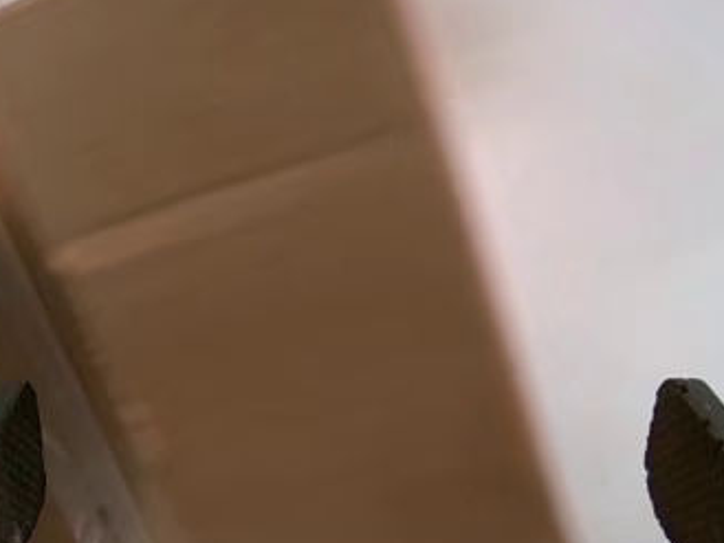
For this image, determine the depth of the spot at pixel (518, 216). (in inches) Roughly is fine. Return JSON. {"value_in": 15}
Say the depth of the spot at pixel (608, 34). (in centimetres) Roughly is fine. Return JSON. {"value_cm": 37}
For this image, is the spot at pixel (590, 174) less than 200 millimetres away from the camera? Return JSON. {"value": false}
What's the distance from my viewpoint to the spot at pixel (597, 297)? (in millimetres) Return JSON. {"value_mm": 413}
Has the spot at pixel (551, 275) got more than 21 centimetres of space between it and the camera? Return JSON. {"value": true}
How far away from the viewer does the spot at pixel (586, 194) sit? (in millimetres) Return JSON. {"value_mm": 393}
